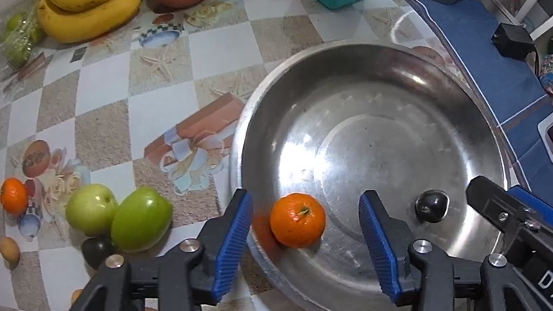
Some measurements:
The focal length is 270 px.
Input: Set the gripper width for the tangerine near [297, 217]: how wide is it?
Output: 0.04 m
